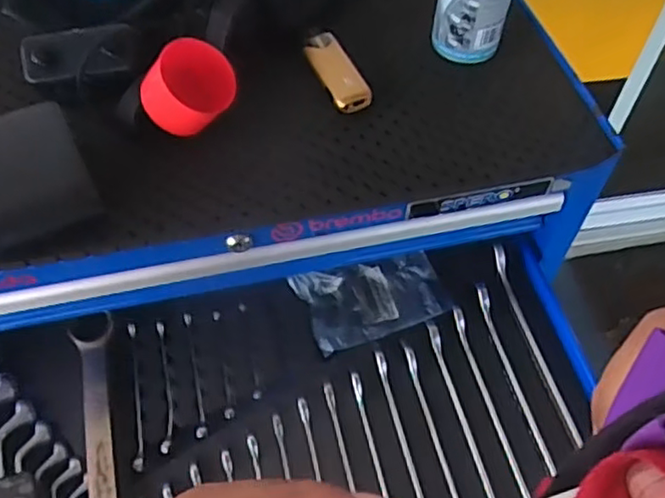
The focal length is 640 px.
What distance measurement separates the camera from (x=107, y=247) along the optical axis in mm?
500

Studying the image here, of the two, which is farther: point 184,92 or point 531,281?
point 531,281

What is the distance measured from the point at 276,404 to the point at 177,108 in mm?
270

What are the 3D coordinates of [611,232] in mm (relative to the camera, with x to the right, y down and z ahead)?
(694, -41, 1602)

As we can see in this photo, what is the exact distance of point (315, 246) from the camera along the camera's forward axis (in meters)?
0.564

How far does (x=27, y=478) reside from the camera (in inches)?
21.05

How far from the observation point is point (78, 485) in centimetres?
53.9

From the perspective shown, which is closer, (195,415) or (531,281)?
(195,415)

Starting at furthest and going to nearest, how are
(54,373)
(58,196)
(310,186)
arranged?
(54,373) > (310,186) > (58,196)

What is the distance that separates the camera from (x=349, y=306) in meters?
0.633

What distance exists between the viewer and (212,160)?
1.787 ft

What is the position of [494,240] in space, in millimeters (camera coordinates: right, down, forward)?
(166, -9, 658)

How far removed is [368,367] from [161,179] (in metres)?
0.251

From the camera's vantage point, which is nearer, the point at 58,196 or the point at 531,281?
the point at 58,196

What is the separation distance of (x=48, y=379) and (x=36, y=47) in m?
0.297

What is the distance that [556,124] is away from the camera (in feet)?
1.916

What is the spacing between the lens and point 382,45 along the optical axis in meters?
0.617

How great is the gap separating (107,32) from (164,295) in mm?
252

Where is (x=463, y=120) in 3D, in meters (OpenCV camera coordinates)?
(0.118, -0.116, 0.582)

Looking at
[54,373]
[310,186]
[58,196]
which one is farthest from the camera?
[54,373]

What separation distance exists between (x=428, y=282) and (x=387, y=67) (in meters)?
0.212

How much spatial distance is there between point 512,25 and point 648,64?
64.1 cm

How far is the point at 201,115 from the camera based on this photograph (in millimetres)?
527
